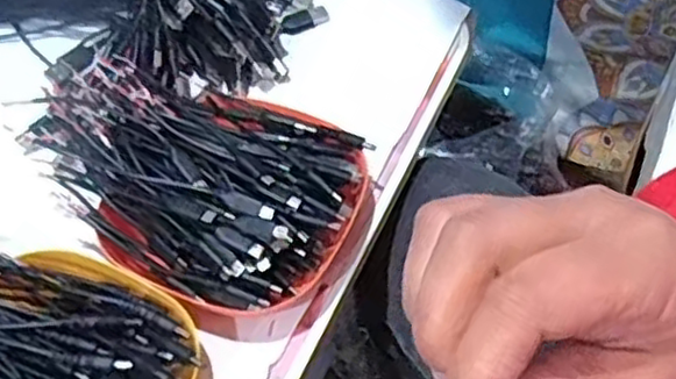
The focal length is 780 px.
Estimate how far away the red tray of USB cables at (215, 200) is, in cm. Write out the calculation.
Endpoints: (33, 122), (341, 247)
Real size ≈ 19.4 cm
Size in the image = √((341 - 33)² + (247 - 122)²) = 332 px
Distance = focal length · real size / size in the image = 780 · 19.4 / 332 = 45.6 cm
